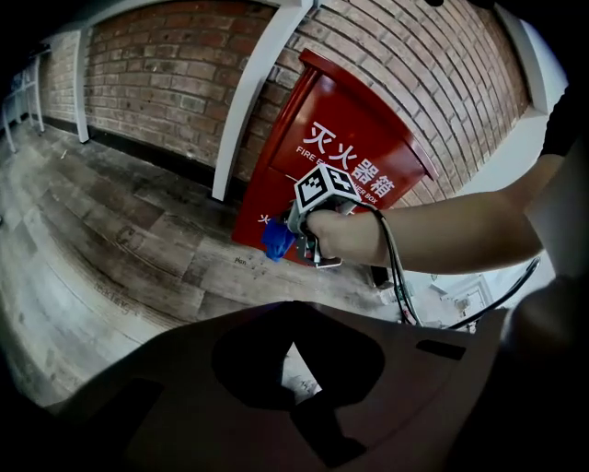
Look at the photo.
The estimated depth of the spot at pixel (x=324, y=277) from the camera is 60.0 cm.
Between the spot at pixel (x=214, y=202) and the spot at pixel (x=229, y=265), the one lying at greater depth is the spot at pixel (x=214, y=202).
Of the spot at pixel (x=179, y=315) and the spot at pixel (x=309, y=266), the camera is closer to the spot at pixel (x=179, y=315).
Comparing the spot at pixel (x=232, y=116) with the spot at pixel (x=235, y=221), the object at greater depth is the spot at pixel (x=235, y=221).
The 3D distance between the spot at pixel (x=229, y=265) and the spot at pixel (x=214, y=202) comes to 28.3 cm.
The distance separating the spot at pixel (x=235, y=221) and the spot at pixel (x=324, y=277) is roughly 45.1 cm.
